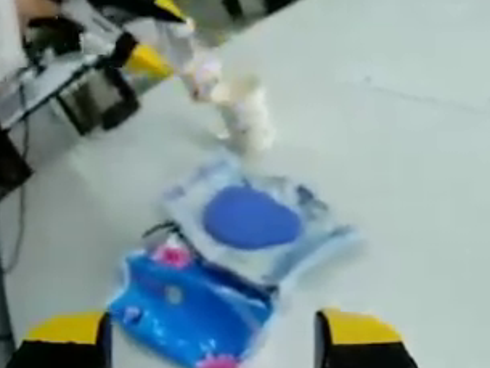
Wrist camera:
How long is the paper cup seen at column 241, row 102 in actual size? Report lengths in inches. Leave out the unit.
3.8
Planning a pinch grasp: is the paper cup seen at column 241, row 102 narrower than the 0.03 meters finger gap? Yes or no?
no
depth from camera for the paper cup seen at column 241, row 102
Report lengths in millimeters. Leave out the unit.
386
